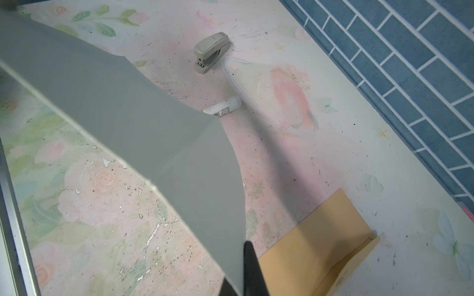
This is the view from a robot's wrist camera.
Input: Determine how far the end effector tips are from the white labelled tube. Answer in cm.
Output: 28 centimeters
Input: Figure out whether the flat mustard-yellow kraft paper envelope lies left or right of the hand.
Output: right
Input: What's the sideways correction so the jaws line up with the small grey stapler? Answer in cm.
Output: left: 6 centimeters
